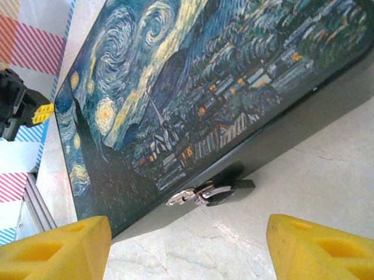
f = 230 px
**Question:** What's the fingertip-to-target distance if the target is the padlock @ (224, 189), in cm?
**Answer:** 7.0

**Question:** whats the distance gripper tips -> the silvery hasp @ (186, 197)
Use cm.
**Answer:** 5.2

